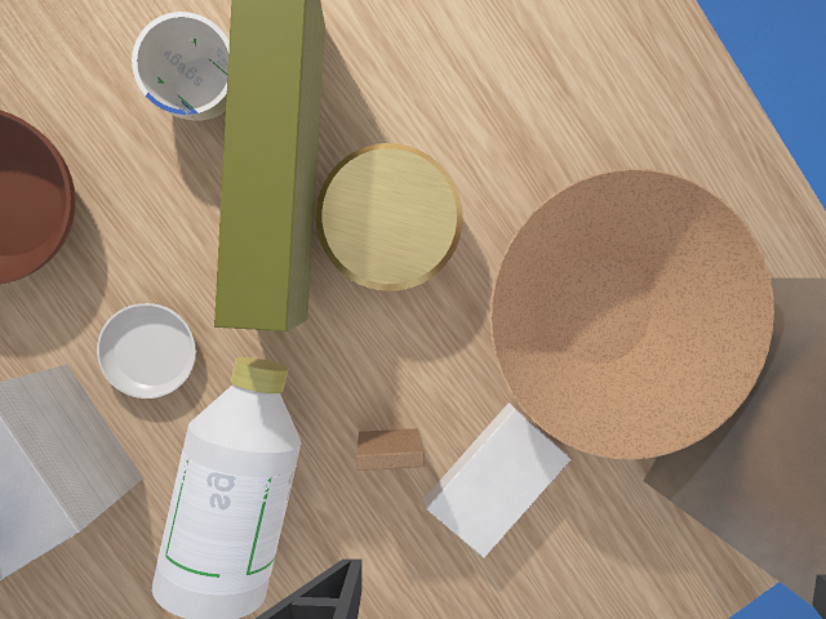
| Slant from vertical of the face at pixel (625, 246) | 48 degrees |
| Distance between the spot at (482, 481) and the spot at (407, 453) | 6.5cm |
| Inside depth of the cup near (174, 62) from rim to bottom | 3.6cm |
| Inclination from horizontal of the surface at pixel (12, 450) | 1 degree |
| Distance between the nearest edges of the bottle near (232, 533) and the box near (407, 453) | 3.3cm |
